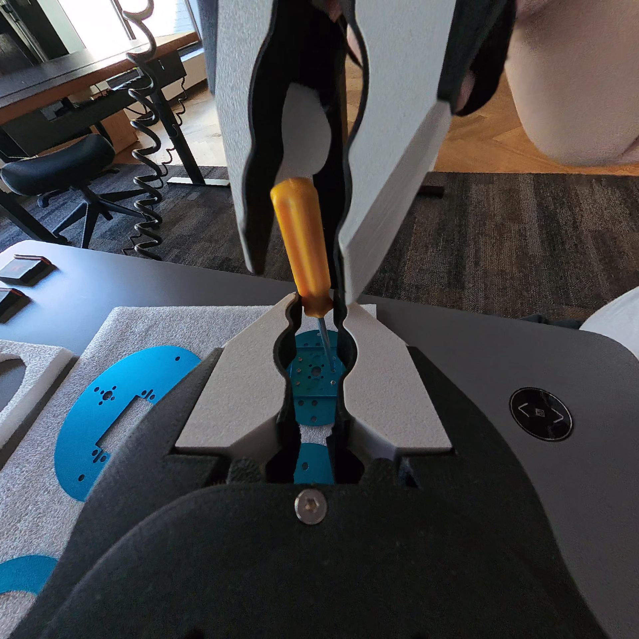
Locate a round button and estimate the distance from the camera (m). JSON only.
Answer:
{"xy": [539, 413], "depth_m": 0.176}

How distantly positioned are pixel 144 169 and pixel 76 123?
62.92 inches

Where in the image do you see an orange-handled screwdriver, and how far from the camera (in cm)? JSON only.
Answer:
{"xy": [304, 242], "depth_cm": 10.2}

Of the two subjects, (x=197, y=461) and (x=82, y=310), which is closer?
(x=197, y=461)

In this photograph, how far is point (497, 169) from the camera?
1616 millimetres

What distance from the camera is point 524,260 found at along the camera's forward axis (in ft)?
3.869

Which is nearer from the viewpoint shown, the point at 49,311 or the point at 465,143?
the point at 49,311

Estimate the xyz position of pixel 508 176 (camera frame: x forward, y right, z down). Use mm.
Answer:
(1560, 1101, -834)

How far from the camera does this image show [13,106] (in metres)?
0.830

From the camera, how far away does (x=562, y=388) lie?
0.184m

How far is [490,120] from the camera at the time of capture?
6.604ft

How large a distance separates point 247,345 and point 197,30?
18.609 feet

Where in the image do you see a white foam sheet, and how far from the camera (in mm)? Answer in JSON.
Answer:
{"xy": [155, 325], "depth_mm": 268}

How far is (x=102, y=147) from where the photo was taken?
1419mm

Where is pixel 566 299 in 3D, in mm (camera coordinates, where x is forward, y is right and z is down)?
(1034, 952, -79)

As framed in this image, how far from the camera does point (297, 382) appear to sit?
207 millimetres

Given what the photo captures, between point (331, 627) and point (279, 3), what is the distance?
5.55 inches

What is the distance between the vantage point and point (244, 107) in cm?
9.1

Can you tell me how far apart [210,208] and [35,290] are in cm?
166.3

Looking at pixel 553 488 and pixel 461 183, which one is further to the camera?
pixel 461 183
